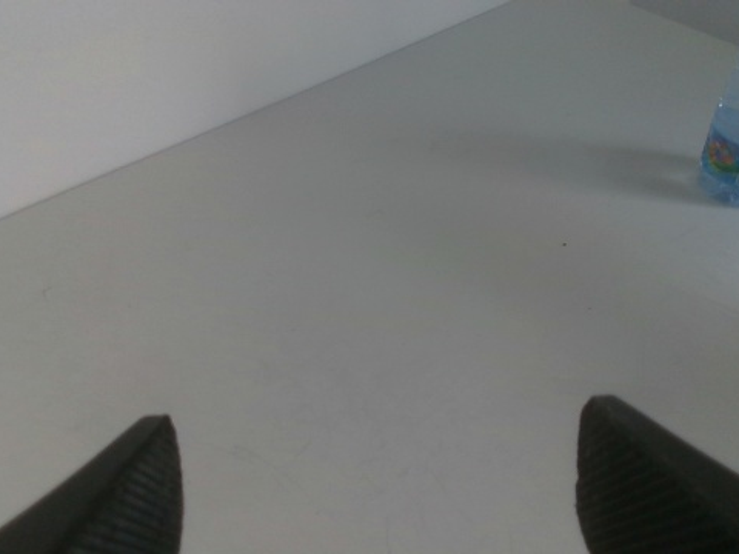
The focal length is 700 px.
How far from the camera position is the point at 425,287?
1.755ft

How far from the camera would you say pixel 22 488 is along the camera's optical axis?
0.436m

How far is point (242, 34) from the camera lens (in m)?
0.673

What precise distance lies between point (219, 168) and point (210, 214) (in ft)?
0.230

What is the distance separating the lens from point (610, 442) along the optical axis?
105 mm

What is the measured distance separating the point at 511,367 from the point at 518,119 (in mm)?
308

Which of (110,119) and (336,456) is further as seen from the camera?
(110,119)

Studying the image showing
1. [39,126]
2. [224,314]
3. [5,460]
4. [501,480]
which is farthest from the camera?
[39,126]

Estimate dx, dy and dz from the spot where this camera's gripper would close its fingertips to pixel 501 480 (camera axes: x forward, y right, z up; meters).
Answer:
(0.296, 0.075, -0.090)

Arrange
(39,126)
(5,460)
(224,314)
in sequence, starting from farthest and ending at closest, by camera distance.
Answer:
(39,126)
(224,314)
(5,460)

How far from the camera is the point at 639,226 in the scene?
0.563 metres

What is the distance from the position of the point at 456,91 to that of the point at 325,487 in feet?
1.526

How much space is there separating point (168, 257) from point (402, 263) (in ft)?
0.644

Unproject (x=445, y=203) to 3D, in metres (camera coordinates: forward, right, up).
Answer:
(0.604, 0.066, 0.063)

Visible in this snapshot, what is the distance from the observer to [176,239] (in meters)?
0.599

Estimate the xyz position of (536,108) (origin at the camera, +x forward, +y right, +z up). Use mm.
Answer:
(698, 166, 168)

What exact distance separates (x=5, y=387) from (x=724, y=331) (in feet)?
1.650

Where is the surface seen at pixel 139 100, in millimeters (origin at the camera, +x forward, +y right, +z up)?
(646, -213, 164)

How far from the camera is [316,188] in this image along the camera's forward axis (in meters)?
0.635

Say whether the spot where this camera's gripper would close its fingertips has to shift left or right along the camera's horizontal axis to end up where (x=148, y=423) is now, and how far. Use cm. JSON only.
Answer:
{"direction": "left", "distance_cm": 3.7}

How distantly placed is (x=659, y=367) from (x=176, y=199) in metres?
0.430

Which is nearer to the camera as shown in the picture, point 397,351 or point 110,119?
point 397,351

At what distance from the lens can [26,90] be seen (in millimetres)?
581

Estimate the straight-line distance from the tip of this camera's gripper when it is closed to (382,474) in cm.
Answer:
31.8

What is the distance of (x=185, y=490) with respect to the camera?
0.426 metres

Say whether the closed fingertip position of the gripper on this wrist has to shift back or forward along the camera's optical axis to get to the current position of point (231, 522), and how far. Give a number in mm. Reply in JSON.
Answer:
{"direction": "forward", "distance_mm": 290}

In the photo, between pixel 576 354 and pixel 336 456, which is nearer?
pixel 336 456
